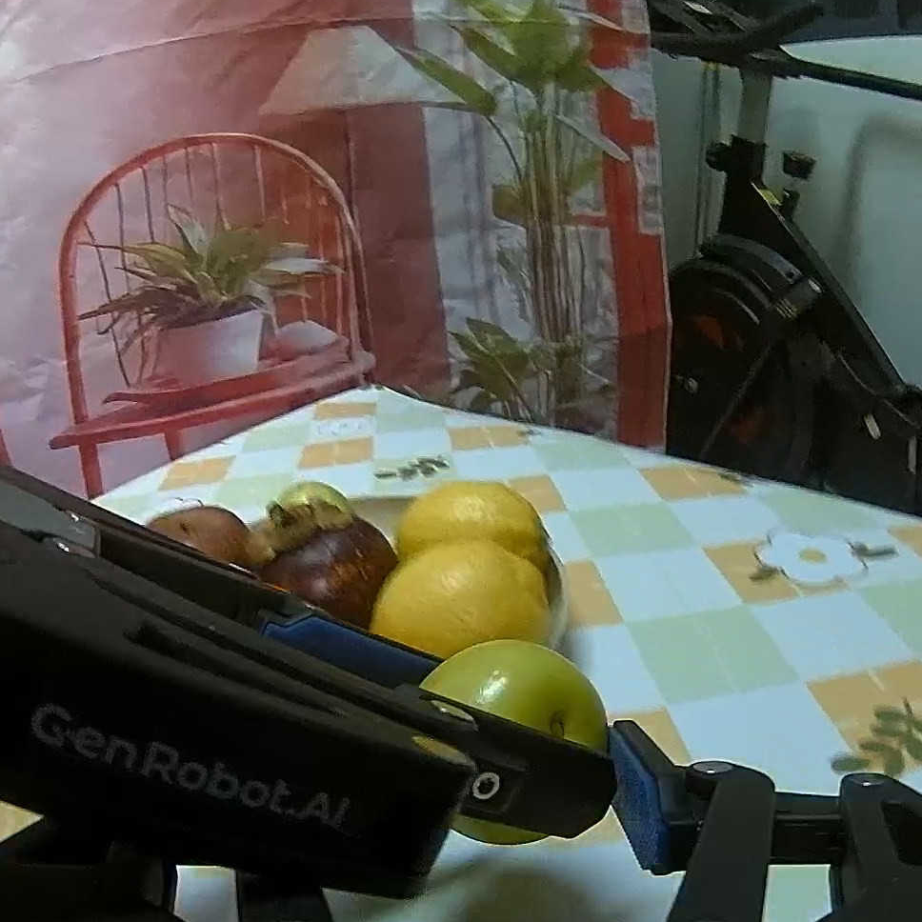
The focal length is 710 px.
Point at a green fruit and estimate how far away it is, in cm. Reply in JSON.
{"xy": [527, 683], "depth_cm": 13.1}
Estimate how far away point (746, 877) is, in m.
0.066
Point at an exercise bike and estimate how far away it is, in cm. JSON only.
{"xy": [786, 387], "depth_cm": 102.2}
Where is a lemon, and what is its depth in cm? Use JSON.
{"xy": [452, 597], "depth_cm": 22.0}
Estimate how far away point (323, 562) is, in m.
0.245
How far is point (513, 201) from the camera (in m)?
0.919
